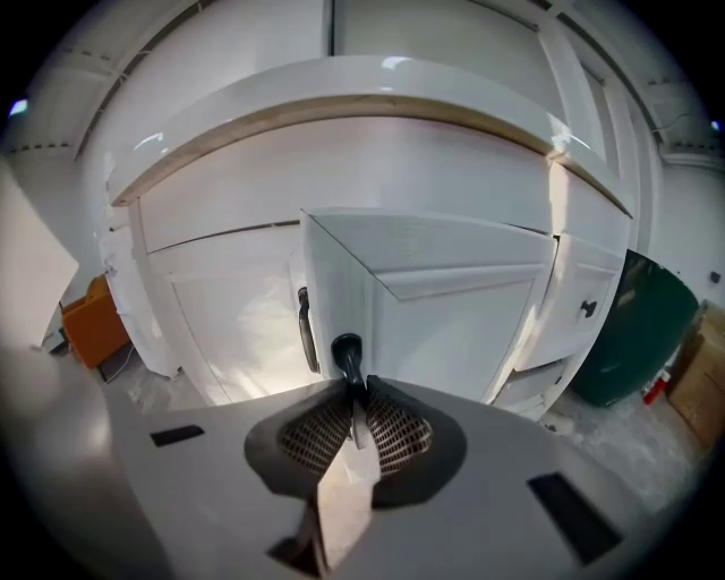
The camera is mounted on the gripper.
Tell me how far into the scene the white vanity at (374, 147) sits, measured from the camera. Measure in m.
roughly 0.116 m
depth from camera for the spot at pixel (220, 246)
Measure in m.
roughly 0.151 m
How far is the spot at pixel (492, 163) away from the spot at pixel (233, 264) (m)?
roughly 0.278 m
